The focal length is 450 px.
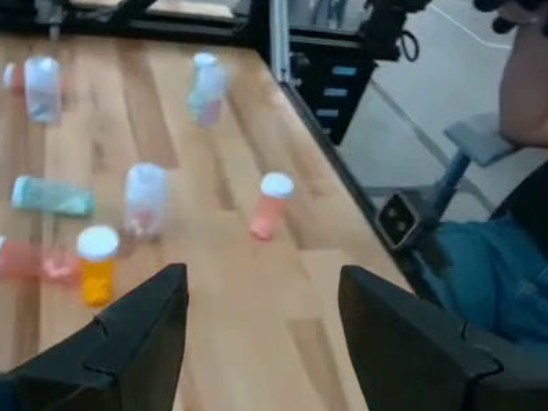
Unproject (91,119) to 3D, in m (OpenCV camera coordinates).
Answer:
(-0.201, -0.095, 0.477)

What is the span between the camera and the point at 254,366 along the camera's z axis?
1.059ft

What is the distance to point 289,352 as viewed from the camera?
339mm

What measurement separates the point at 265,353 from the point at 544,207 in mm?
618

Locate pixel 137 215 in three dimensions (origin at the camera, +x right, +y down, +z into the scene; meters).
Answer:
(-0.115, 0.009, 0.365)

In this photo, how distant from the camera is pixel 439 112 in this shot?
2720 millimetres

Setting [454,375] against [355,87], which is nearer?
[454,375]

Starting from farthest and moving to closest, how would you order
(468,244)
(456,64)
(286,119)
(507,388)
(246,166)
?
1. (456,64)
2. (468,244)
3. (286,119)
4. (246,166)
5. (507,388)

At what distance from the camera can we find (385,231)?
44.5 centimetres

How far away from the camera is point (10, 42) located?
548 mm

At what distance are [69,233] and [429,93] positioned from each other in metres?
2.857

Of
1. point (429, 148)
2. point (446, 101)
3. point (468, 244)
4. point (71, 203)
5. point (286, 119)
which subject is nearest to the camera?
point (71, 203)

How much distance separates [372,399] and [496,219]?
0.818 m

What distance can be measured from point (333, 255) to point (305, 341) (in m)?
0.102

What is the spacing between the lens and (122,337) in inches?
2.60

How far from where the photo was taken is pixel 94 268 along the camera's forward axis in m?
0.291

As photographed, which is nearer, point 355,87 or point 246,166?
point 246,166

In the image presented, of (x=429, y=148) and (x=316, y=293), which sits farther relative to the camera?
(x=429, y=148)

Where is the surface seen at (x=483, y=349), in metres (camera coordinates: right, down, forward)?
(0.031, 0.021, 0.069)

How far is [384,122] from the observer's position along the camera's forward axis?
244.9 cm

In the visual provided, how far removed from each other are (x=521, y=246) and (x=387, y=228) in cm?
41.7

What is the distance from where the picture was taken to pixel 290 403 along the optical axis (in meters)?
0.310

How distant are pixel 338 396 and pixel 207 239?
0.548 feet
